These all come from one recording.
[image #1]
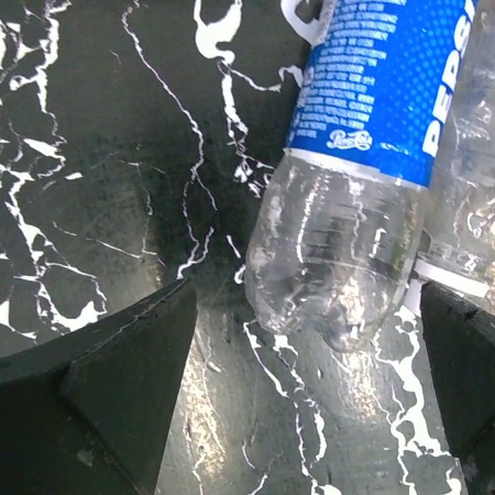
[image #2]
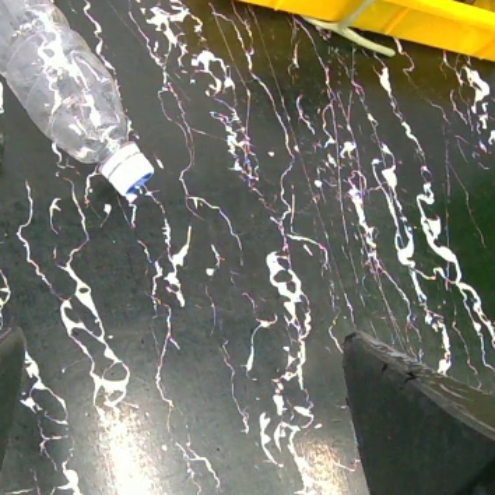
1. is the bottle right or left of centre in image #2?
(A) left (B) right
(A)
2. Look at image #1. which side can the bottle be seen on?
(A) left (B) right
(B)
